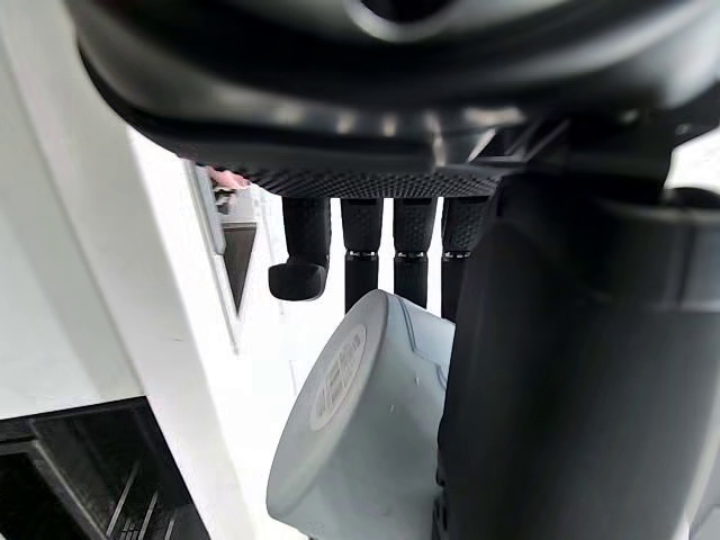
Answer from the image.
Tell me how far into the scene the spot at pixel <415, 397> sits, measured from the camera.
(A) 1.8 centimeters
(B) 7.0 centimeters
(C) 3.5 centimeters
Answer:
(B)
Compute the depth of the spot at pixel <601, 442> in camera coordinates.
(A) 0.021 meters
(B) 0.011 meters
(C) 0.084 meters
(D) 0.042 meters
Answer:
(D)
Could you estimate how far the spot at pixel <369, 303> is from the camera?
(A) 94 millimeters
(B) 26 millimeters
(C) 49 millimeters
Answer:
(A)
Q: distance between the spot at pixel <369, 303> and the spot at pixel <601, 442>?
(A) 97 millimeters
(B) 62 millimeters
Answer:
(B)
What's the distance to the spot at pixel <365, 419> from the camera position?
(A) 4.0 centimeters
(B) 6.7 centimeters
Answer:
(B)
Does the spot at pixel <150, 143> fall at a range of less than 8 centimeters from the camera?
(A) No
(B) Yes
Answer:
(A)
